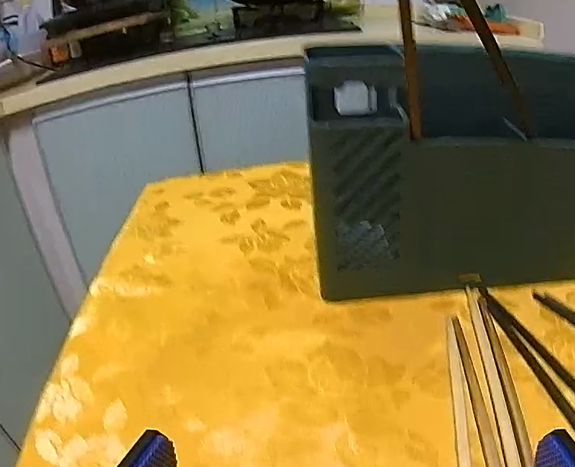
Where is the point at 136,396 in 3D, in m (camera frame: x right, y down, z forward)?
(-0.094, 0.094, 0.263)

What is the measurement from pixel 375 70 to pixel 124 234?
310mm

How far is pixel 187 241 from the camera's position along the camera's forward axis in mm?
421

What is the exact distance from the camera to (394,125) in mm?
255

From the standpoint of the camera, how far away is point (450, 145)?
0.853 ft

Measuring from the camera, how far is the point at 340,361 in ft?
0.89

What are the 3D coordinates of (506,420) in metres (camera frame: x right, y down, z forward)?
(0.113, 0.095, 0.211)

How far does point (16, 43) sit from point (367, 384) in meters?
1.44

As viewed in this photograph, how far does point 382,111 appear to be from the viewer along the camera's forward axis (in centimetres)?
26.0

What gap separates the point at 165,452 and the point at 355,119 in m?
0.21

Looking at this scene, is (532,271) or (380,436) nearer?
(380,436)

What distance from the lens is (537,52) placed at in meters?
0.28

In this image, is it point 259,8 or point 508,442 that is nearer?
point 508,442

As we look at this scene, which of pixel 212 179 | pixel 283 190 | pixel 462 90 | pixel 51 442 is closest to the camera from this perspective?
pixel 51 442

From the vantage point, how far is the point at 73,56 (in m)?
1.20

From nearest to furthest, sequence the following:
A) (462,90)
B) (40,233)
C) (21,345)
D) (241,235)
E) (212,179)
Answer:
(462,90)
(241,235)
(212,179)
(21,345)
(40,233)

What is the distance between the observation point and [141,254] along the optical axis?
41.1 cm

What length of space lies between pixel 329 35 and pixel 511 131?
71.7cm

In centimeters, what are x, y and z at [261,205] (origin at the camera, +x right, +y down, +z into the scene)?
(-2.6, -2.8, 46.8)

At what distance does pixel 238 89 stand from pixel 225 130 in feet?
0.30

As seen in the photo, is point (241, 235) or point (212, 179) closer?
point (241, 235)

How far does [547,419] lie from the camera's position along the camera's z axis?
0.21 meters

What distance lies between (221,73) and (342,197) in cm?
72.4
